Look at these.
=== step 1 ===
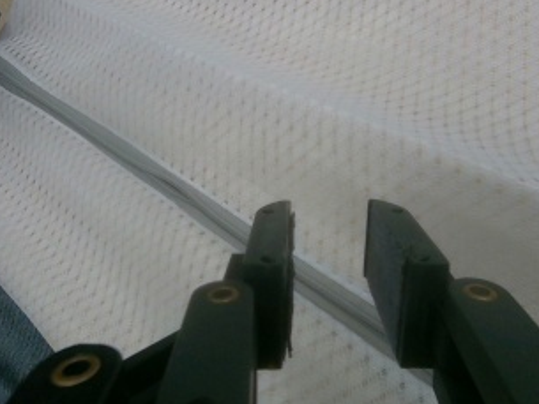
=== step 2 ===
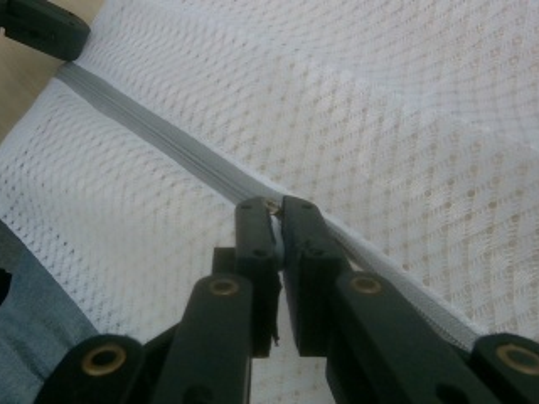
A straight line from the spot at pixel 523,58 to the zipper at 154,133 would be 16.1 cm long.
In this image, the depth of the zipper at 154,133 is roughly 18.7 cm.
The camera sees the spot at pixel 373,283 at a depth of 7.1 cm.
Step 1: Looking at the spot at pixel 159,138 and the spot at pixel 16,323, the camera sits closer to the spot at pixel 159,138.
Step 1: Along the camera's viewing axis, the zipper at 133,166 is 21.1 cm out.
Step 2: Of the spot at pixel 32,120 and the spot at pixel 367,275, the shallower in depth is the spot at pixel 367,275.
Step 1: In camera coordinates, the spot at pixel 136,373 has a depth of 6.2 cm.
